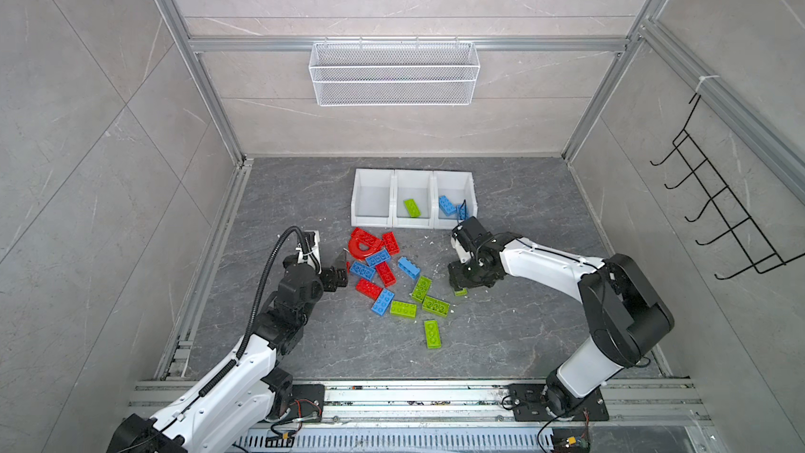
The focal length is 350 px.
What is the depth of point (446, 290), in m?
0.922
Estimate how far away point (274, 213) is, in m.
1.081
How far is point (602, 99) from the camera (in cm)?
106.0
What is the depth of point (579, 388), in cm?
61.7
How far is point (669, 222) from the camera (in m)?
0.851
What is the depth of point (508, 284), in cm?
93.5
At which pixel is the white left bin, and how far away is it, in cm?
(372, 204), 108.8 cm
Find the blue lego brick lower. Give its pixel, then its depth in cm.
(381, 304), 88.1 cm
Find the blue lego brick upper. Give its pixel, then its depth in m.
(381, 256), 0.958 m
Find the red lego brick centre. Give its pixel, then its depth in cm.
(382, 268), 93.6 cm
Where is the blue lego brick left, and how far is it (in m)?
(362, 271), 0.933 m
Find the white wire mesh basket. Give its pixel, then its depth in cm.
(448, 78), 89.8 cm
